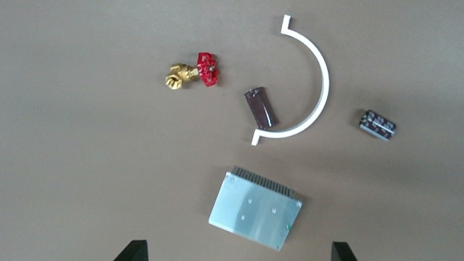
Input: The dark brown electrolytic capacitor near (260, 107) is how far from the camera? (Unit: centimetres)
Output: 47.8 cm, roughly.
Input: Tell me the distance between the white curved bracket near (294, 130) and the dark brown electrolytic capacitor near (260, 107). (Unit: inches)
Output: Looks like 2.5 in.
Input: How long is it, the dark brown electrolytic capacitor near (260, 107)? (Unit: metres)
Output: 0.064 m or so.
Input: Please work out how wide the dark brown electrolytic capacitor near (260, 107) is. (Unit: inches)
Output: Looks like 1.2 in.
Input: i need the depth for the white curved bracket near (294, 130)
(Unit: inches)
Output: 18.9 in.
